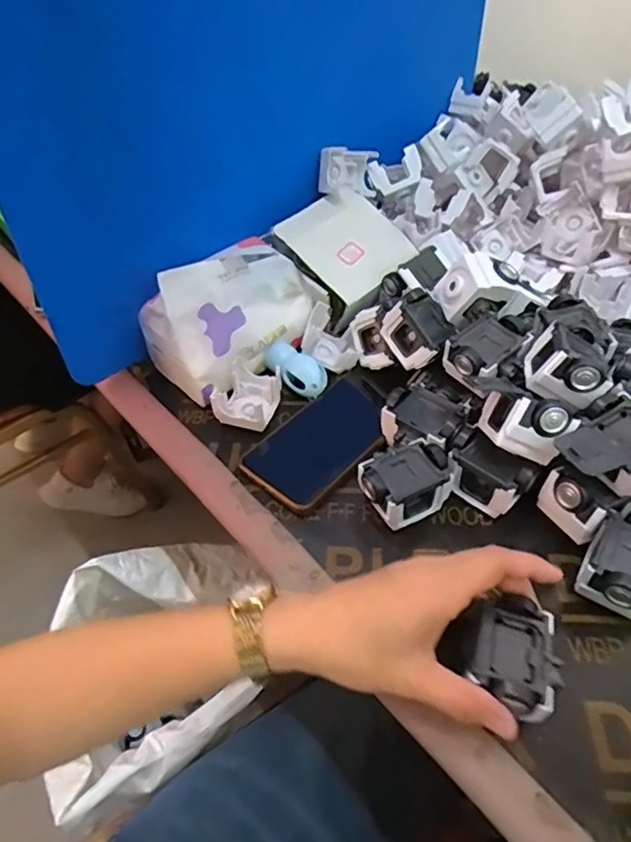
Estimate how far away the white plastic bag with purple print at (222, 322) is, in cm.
51.4
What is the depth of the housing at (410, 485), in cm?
41.0
